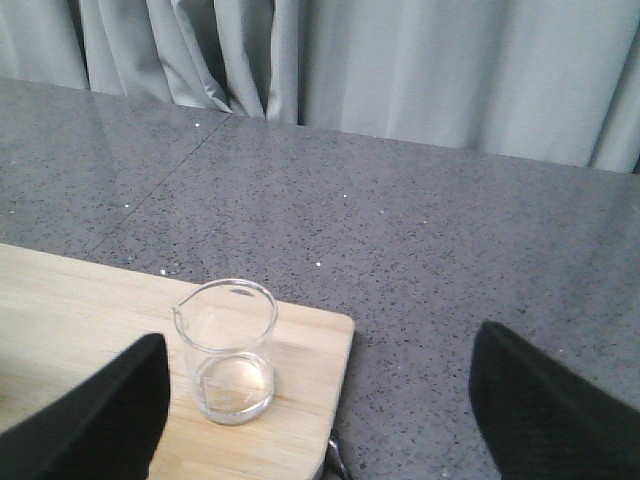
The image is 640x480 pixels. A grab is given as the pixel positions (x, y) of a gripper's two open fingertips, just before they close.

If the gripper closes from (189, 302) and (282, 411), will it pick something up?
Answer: Yes

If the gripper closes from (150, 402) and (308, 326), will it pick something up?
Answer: Yes

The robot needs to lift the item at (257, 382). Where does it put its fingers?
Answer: [[154, 359], [298, 342]]

